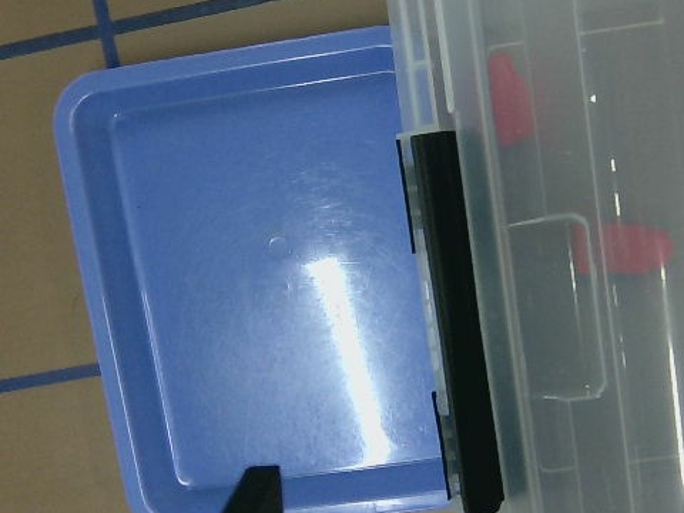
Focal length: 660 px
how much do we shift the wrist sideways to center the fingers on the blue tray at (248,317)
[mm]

Left by 150 millimetres

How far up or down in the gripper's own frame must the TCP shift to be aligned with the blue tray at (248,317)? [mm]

Down by 37 millimetres

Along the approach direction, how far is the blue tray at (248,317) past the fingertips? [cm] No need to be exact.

32 centimetres

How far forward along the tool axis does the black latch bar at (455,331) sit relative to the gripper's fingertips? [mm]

141 millimetres

